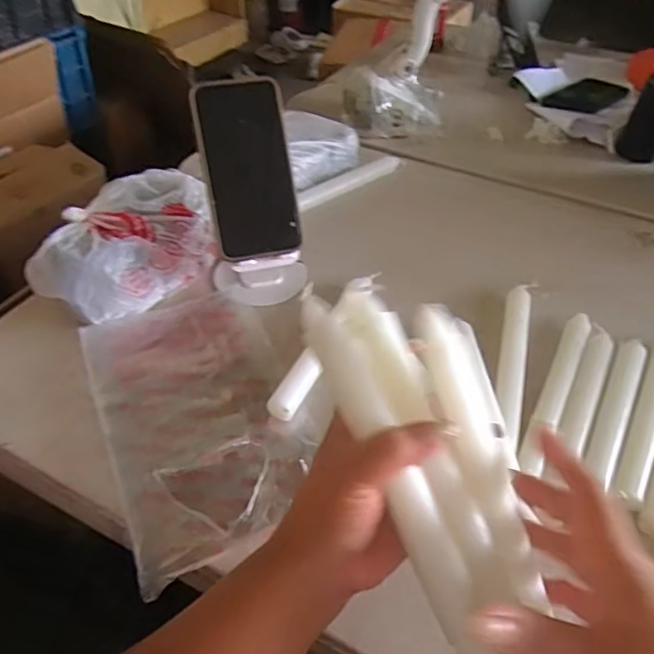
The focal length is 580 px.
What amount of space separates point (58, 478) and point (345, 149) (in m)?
0.53

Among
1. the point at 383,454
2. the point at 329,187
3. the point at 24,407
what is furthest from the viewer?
the point at 329,187

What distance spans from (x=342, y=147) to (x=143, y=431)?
470 mm

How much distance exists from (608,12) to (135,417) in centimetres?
124.8

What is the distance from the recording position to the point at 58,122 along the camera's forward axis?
1.94 metres

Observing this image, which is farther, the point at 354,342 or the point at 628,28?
the point at 628,28

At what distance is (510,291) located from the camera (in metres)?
0.59

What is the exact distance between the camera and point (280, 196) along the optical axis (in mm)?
554

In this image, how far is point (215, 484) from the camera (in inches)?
17.27

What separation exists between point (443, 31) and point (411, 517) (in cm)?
114.9

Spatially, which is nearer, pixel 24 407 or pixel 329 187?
pixel 24 407

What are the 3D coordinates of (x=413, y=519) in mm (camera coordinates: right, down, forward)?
(44, 99, 297)

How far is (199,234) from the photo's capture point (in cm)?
59.9

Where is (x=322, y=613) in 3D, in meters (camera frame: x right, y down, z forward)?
(-0.002, 0.151, 0.305)

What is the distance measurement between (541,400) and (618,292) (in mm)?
188

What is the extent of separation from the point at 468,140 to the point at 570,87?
356 mm

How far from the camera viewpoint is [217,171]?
21.21 inches

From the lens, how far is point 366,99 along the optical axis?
84.8 centimetres

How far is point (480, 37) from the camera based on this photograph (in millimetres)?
1170

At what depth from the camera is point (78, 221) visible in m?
0.58

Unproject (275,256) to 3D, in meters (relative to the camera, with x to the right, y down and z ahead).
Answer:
(-0.049, -0.067, 0.550)

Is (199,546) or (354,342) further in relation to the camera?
(199,546)

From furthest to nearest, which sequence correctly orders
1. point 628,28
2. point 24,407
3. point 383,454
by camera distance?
1. point 628,28
2. point 24,407
3. point 383,454
